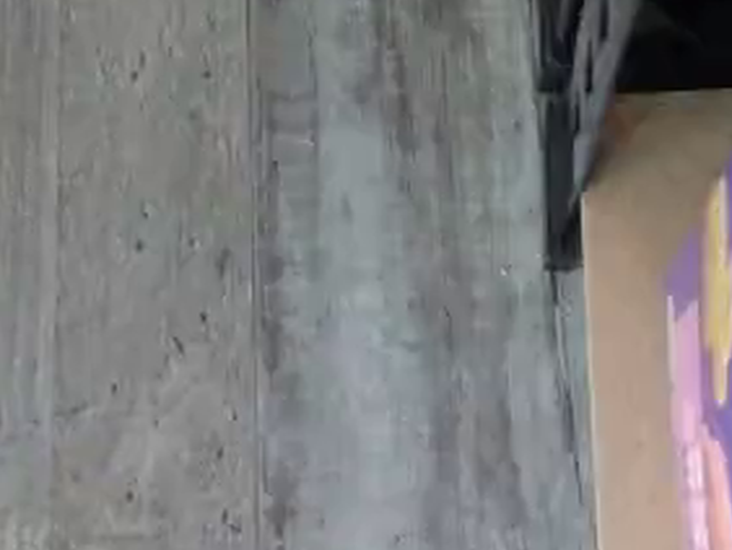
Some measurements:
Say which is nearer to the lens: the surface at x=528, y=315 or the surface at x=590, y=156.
surface at x=590, y=156
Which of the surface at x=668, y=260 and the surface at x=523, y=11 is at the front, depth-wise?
surface at x=668, y=260
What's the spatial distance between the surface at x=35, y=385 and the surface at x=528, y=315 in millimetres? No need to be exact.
140
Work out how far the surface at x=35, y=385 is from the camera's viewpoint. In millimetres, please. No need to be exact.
454
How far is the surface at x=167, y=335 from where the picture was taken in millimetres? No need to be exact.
455
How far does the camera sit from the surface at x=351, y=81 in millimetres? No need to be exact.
467
